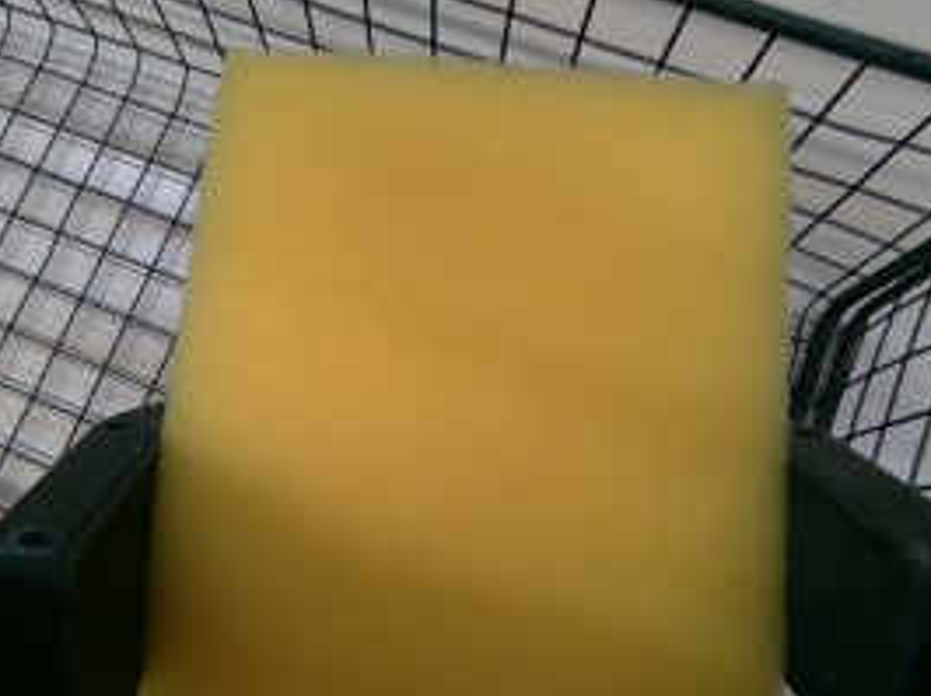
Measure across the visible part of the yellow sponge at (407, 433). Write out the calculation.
Real size ≈ 6.7 cm
Edges: (167, 431), (786, 438)
Size in pixels = √((786 - 167)² + (438 - 431)²) = 619 px
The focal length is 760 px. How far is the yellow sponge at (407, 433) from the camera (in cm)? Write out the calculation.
Distance from the camera = focal length × real size / size in pixels = 760 × 6.7 / 619 = 8.2 cm
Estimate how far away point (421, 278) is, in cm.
8.4
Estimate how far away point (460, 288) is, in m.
0.083
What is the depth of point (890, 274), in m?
0.144
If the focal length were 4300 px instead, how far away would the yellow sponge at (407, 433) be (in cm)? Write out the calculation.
Distance from the camera = focal length × real size / size in pixels = 4300 × 6.7 / 619 = 46.5 cm
